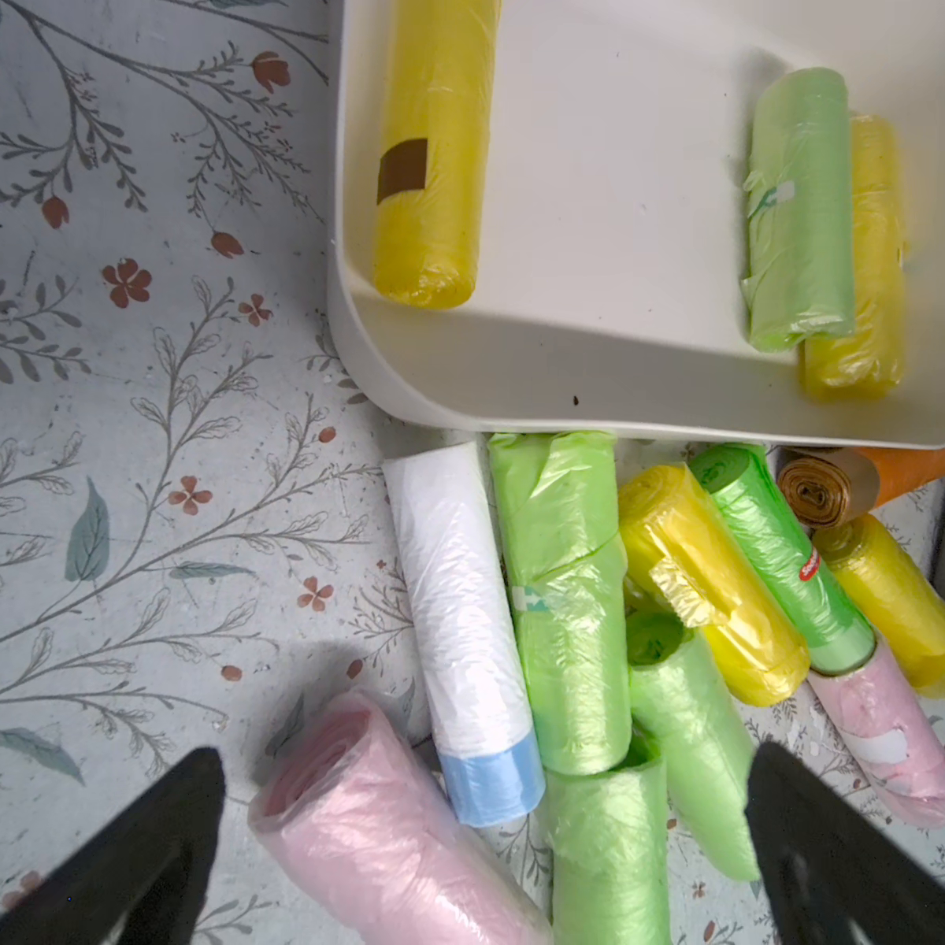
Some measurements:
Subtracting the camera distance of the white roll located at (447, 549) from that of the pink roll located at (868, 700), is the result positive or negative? positive
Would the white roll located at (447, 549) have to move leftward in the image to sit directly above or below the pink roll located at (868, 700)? no
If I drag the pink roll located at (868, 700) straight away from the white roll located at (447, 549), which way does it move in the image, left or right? right
